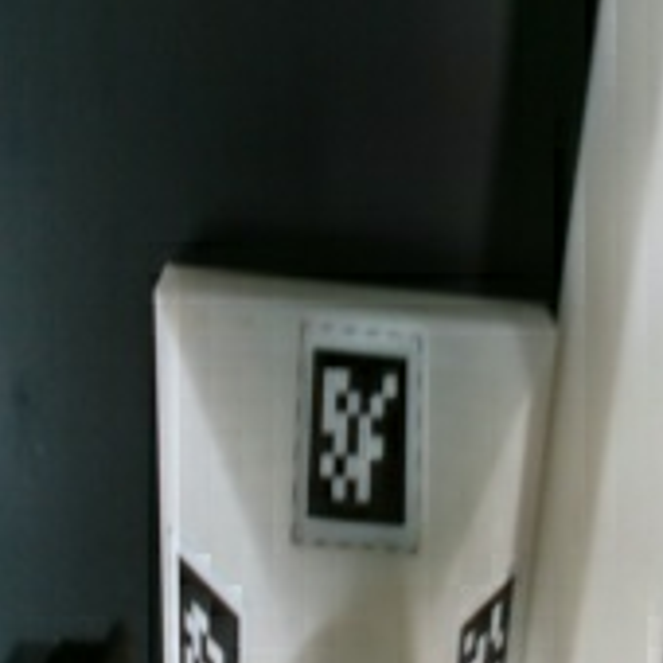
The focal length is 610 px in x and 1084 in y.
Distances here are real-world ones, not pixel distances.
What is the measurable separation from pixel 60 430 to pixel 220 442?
0.137 feet

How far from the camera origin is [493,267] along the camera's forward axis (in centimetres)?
13.3

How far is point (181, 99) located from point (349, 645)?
71mm

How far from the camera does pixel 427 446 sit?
122 mm

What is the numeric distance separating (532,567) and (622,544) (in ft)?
0.075

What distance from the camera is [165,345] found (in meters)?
0.120

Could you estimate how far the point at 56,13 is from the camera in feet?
0.403

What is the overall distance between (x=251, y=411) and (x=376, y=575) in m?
0.032

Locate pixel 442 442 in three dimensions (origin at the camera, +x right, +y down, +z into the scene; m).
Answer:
(0.022, 0.013, 0.122)

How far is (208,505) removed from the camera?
0.124 meters

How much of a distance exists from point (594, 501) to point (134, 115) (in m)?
0.099

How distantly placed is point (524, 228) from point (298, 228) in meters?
0.049

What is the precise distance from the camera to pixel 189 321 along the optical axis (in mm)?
118

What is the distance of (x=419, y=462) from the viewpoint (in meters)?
0.122

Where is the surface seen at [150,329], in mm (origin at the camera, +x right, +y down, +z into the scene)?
(-39, 0, 135)

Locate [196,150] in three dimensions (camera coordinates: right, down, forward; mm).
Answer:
(-27, -21, 128)

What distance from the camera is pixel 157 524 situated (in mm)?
144

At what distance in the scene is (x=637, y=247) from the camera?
10.2cm

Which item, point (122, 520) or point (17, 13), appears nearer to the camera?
point (17, 13)
